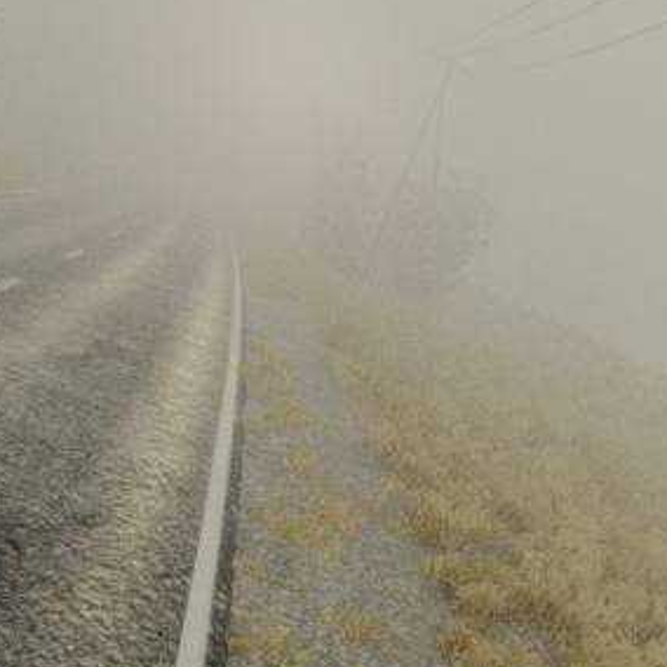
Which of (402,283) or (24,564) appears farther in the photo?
(402,283)

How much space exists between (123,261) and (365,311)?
27.0ft

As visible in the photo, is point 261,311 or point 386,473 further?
point 261,311

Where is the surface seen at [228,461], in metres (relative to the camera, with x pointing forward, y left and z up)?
(8.42, 1.09, -1.42)

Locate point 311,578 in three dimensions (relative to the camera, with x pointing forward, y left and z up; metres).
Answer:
(6.64, 0.16, -2.18)

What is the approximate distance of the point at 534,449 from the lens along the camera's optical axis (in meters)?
13.5

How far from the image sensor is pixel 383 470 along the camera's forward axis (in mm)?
10190

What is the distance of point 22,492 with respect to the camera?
6218 mm

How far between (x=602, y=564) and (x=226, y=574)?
15.6ft

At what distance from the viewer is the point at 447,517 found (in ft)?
26.8

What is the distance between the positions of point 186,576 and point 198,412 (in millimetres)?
4003

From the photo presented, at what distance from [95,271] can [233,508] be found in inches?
397

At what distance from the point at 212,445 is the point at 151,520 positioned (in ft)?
7.43

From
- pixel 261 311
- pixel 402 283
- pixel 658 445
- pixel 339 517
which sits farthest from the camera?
pixel 402 283

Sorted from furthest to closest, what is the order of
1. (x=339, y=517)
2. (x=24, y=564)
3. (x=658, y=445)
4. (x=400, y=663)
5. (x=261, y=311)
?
(x=261, y=311)
(x=658, y=445)
(x=339, y=517)
(x=400, y=663)
(x=24, y=564)

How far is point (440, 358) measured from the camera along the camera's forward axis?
19834 mm

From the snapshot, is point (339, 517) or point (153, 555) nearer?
point (153, 555)

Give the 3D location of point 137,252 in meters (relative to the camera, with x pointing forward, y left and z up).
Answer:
(20.96, 5.03, 2.09)

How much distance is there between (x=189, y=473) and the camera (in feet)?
25.3

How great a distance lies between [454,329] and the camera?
27371mm

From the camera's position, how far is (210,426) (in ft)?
30.5
